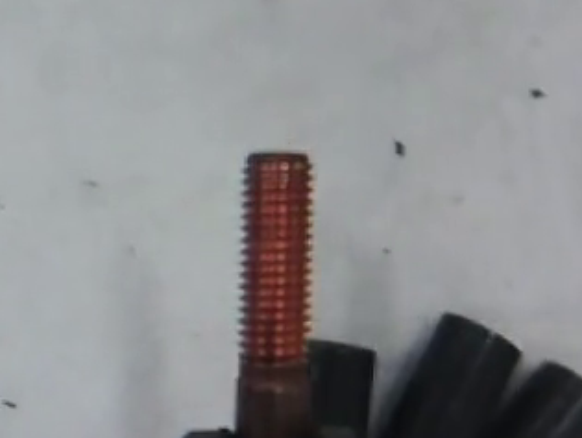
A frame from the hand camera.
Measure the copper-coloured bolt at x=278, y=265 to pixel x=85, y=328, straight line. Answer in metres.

0.085

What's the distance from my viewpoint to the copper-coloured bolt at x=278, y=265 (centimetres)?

10.4

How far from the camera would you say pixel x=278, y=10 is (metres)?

0.194

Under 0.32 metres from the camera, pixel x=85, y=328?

Yes.

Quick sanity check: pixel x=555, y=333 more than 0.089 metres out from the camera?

Yes.

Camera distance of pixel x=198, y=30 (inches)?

7.4

